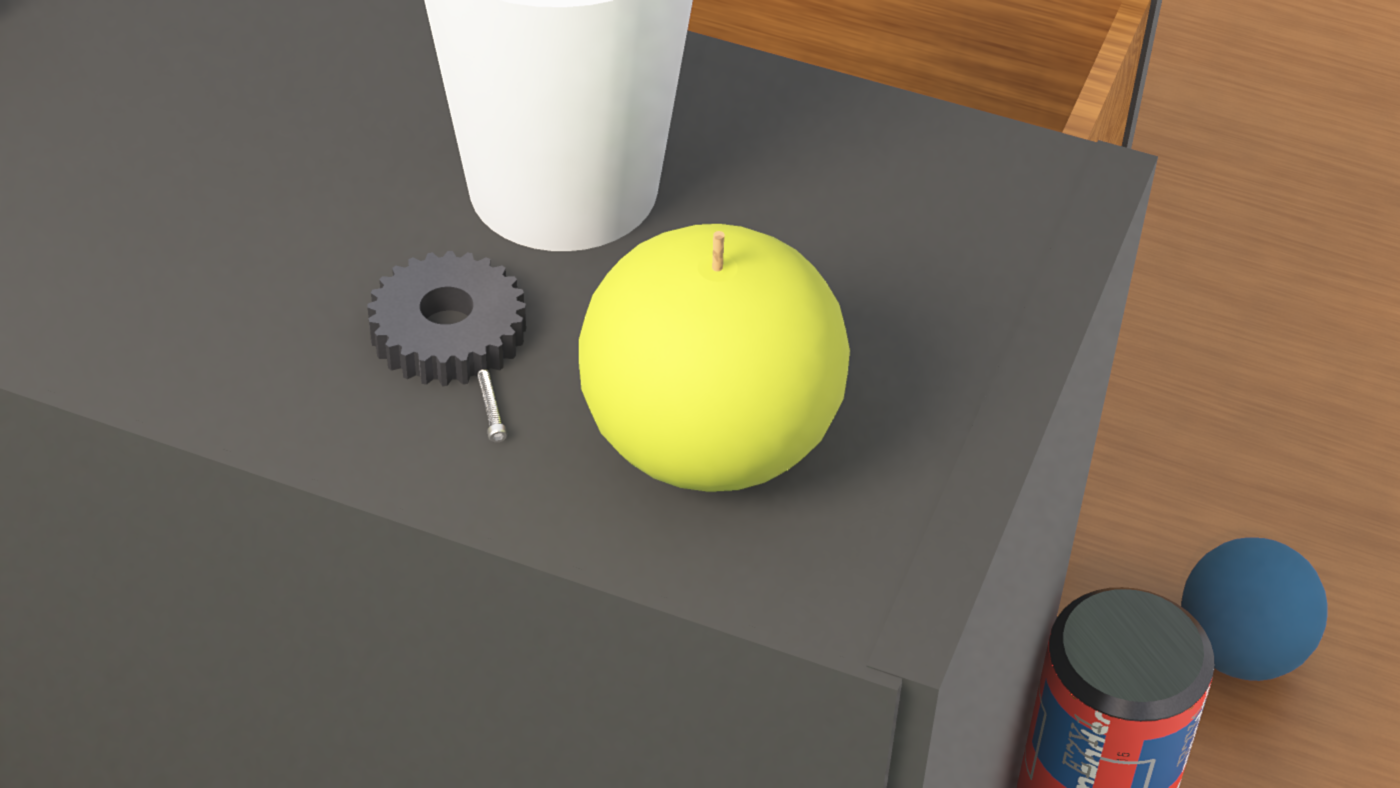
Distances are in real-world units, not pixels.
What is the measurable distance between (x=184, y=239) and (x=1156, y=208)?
1.946 feet

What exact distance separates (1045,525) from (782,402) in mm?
155

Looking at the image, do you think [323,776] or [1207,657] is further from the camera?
[1207,657]

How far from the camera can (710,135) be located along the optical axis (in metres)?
0.66

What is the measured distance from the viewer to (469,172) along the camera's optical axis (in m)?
0.62

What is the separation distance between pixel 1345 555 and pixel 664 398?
51.4 centimetres

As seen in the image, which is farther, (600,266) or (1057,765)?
(1057,765)

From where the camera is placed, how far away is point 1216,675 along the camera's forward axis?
0.92m

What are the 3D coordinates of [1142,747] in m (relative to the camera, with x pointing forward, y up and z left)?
(0.759, -0.113, -0.141)

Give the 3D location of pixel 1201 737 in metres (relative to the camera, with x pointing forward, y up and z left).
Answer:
(0.901, -0.130, -0.190)

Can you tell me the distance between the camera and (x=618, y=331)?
536 mm

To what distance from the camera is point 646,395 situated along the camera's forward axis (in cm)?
53.2

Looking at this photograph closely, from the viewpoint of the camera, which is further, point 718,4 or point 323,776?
point 718,4

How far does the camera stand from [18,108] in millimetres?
657

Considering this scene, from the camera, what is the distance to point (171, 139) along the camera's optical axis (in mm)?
650

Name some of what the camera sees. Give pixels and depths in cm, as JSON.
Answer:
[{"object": "ball", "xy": [1257, 607], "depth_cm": 88.2}]

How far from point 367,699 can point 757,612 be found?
0.13 meters

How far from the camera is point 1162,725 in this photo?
751 mm
